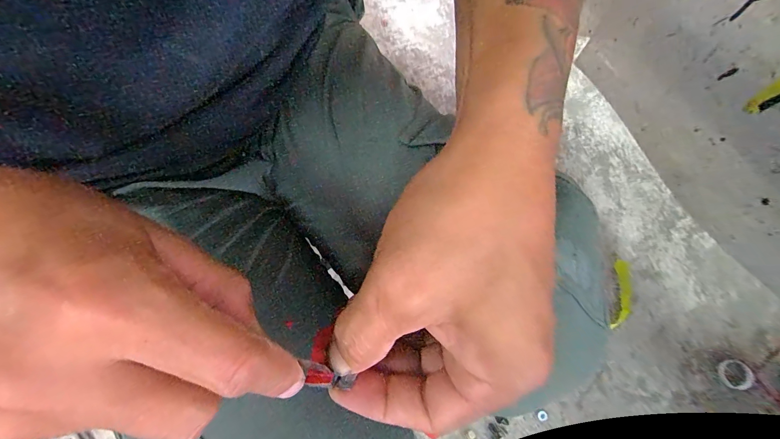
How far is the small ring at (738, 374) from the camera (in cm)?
56.4
